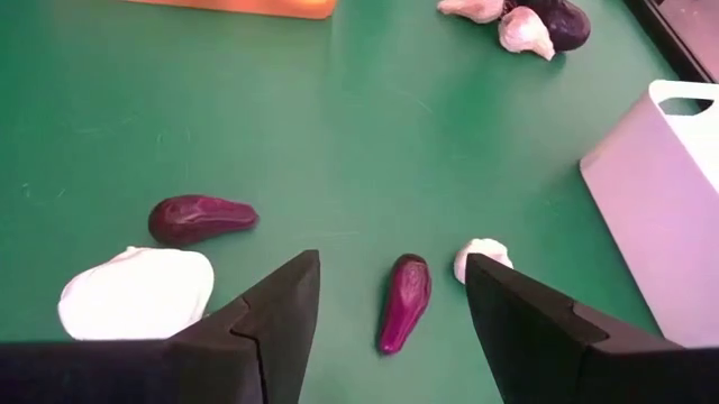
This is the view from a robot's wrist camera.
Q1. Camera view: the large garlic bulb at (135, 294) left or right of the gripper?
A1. Left

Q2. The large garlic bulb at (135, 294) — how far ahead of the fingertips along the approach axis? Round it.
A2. 4 cm

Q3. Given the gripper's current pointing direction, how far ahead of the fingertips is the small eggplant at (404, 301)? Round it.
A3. 8 cm

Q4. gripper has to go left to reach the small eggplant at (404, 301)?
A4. No

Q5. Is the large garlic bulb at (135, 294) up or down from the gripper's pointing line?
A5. Down

